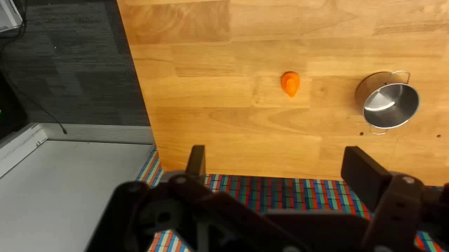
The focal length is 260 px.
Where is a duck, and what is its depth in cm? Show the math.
Location: (290, 84)
Endpoints: (289, 71), (289, 96)
Apparent size = 96 − 71 = 25 px
True size ≈ 5.3 cm
Distance from the camera = focal length × true size / apparent size = 260 × 5.3 / 25 = 55.1 cm
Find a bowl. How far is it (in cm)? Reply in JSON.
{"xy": [390, 106], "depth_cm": 53.8}
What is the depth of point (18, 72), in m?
1.65
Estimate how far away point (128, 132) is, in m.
1.75
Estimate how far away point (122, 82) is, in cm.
156.7
